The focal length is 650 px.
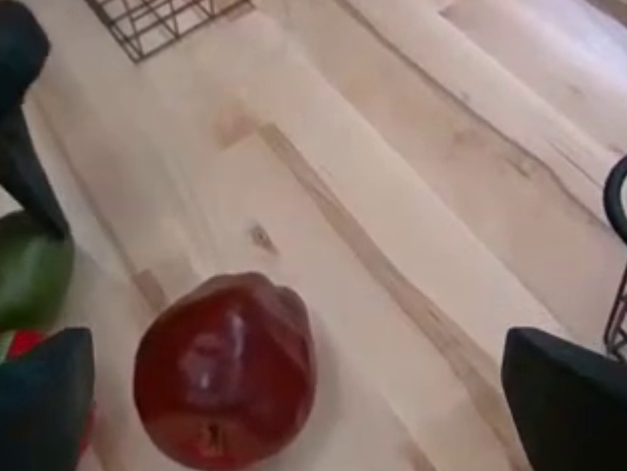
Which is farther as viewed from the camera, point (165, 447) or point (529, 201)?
point (529, 201)

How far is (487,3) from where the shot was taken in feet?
1.42

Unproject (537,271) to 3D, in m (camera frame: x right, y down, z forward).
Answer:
(0.109, 0.018, 0.331)

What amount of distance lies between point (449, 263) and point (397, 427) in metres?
0.09

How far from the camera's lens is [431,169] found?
1.213 feet

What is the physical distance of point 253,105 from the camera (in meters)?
0.41

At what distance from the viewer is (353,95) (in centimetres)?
40.5

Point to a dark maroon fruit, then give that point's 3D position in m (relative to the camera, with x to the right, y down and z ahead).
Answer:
(223, 371), at (-0.035, 0.052, 0.245)

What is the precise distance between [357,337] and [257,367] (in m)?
0.08

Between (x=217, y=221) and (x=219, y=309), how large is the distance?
0.375ft

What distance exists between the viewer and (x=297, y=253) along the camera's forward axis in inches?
13.81

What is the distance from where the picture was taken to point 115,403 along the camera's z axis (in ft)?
1.04

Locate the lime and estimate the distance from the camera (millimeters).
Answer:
(19, 271), 313 millimeters

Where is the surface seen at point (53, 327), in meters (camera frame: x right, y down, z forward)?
(-0.141, 0.050, 0.342)

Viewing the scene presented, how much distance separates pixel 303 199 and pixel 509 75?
0.476 ft

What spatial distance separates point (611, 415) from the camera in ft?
0.27

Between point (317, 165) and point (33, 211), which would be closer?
point (33, 211)

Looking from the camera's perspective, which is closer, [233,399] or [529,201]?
[233,399]

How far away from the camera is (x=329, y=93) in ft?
1.34
